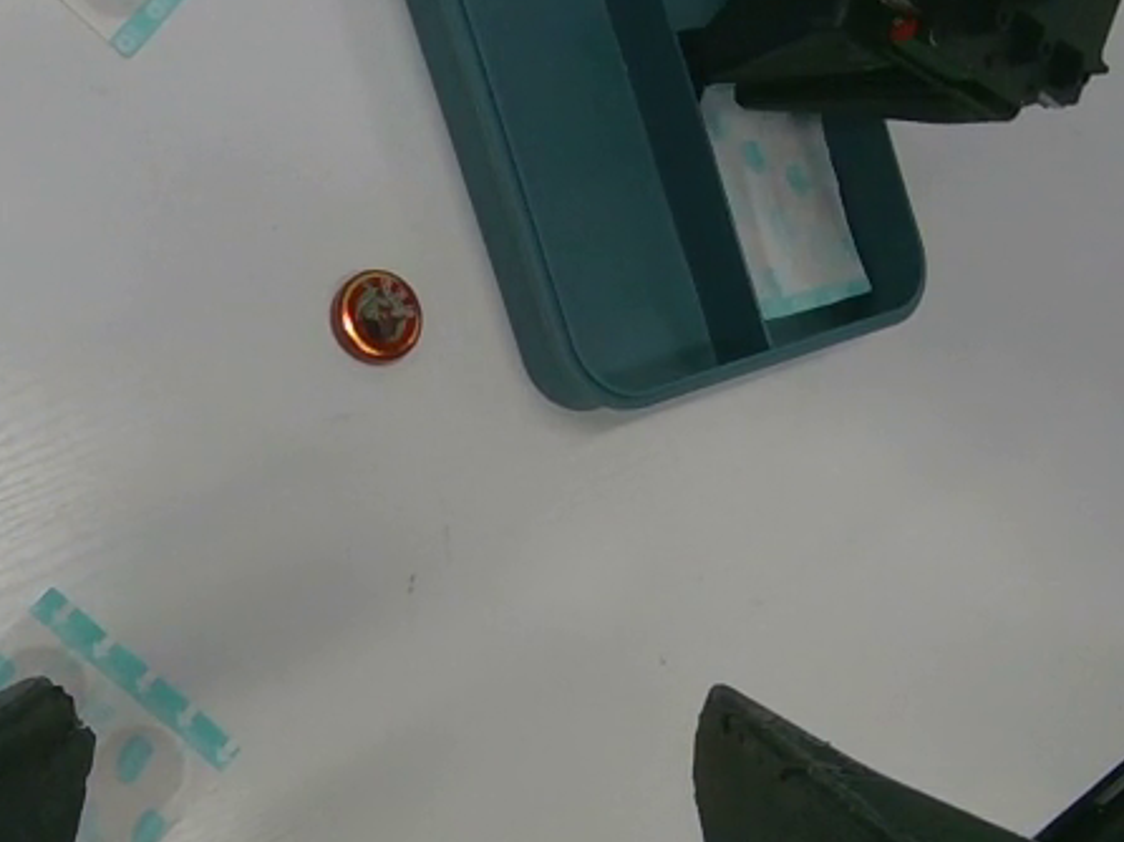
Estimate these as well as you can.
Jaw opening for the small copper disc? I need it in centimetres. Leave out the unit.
2.6
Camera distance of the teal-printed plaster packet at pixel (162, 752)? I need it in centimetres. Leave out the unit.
28.2
